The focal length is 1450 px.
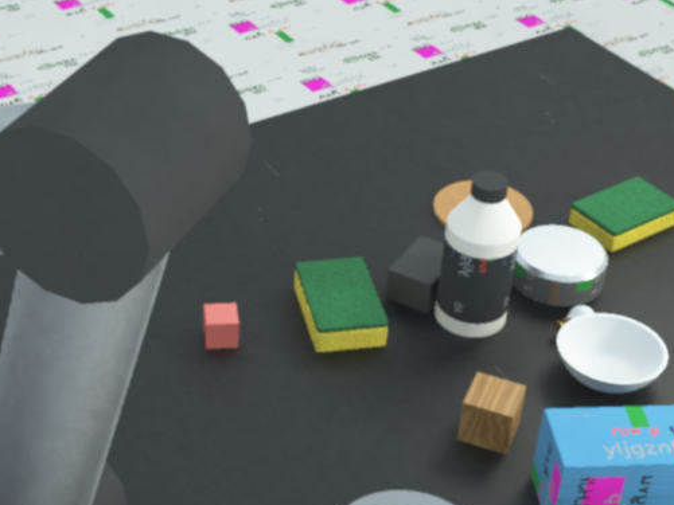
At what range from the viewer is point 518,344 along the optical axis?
49.75 inches

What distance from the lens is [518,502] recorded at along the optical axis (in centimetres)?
111.1

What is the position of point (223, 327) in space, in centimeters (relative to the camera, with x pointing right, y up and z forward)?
(-9.5, -6.3, 121.9)

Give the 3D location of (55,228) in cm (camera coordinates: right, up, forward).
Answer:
(-12.6, 1.1, 64.3)

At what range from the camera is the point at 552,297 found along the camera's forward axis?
130.0 cm

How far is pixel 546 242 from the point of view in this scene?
4.359 ft

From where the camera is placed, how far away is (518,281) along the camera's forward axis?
1315mm

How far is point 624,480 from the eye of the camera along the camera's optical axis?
3.480 feet

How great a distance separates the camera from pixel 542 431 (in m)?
1.100

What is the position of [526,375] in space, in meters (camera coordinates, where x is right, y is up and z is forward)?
(0.159, -0.104, 1.231)

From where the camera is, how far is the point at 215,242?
1356 mm

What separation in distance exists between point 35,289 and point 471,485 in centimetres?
52.0

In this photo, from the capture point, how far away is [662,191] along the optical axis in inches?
57.97
